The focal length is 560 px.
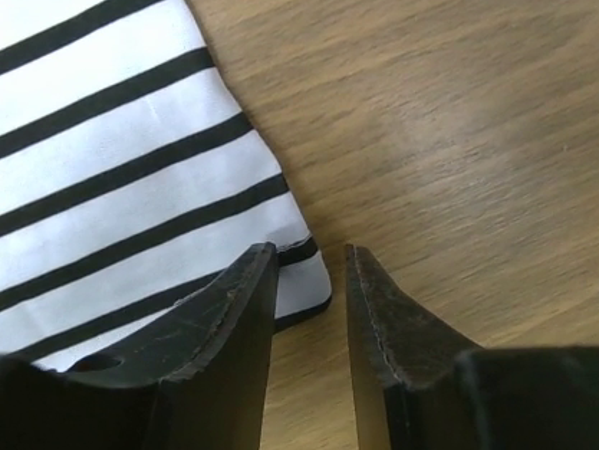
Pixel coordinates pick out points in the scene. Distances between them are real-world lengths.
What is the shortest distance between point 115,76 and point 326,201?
0.209 ft

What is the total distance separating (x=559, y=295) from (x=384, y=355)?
111 millimetres

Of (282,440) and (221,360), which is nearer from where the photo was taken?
(221,360)

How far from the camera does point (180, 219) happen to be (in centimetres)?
15.6

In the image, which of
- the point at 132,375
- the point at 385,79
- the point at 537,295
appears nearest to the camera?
the point at 132,375

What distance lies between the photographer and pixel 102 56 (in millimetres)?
142

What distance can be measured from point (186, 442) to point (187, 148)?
96 mm

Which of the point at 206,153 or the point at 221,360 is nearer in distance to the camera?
the point at 221,360

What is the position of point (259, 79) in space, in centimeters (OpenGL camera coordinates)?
(-1.0, 3.8, -14.5)

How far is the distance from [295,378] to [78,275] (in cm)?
7.0

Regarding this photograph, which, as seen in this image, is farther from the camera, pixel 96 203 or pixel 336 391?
pixel 336 391

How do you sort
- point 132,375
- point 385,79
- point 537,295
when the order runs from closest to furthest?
point 132,375 < point 385,79 < point 537,295

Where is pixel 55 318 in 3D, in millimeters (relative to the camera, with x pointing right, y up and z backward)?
(-69, -26, -164)

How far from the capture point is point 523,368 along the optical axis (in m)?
0.033

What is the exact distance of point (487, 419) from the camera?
1.28 inches

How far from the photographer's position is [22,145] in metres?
0.149

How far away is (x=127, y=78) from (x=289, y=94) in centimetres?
4.1

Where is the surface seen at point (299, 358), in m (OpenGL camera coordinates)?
(0.000, -0.040, -0.171)

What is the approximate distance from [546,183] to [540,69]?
32 mm

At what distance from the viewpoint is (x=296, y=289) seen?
6.34 inches

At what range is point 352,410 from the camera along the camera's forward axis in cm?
17.7

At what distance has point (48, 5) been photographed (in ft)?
0.453

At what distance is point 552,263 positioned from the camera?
162mm
